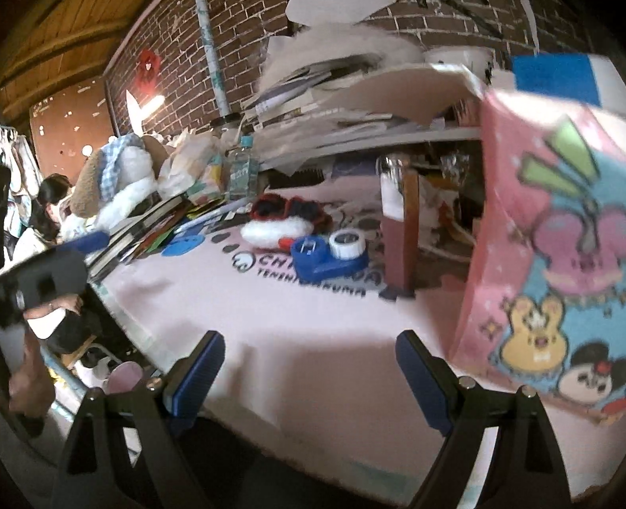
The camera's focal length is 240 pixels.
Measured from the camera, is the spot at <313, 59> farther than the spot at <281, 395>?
Yes
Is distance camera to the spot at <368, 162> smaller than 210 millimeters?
No
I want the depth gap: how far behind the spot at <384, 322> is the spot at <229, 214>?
210 millimeters
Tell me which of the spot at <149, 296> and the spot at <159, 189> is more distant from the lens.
The spot at <159, 189>
